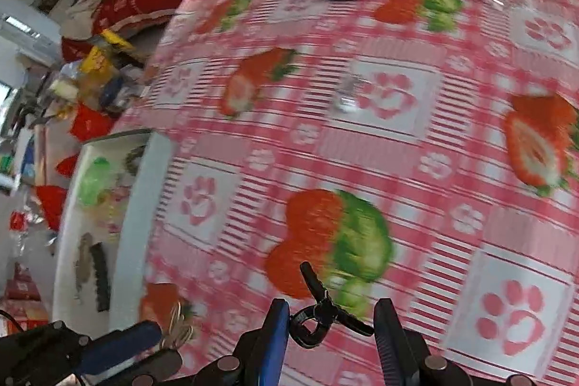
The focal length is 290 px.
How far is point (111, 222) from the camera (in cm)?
27.6
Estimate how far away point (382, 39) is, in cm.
20.9
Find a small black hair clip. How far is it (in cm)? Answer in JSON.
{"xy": [322, 312], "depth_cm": 12.3}
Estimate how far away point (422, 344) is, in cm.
8.9
